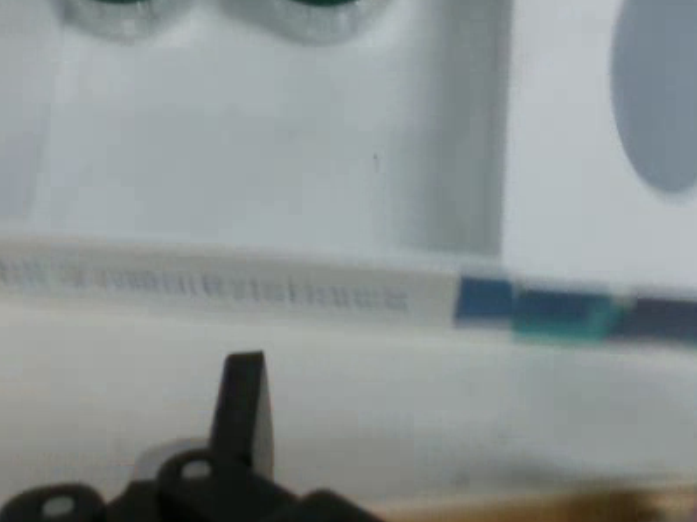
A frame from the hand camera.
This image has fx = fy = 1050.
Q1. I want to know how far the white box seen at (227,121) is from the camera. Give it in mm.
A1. The depth is 448 millimeters.

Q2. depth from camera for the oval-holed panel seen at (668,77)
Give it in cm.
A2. Looks like 37.1 centimeters.

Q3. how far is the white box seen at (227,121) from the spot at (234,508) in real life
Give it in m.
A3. About 0.336 meters, straight-line.

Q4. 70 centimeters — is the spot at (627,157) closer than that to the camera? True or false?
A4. true

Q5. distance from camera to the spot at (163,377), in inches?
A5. Looks like 16.5 inches.

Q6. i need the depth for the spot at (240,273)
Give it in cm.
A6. It's roughly 37.0 centimeters from the lens.

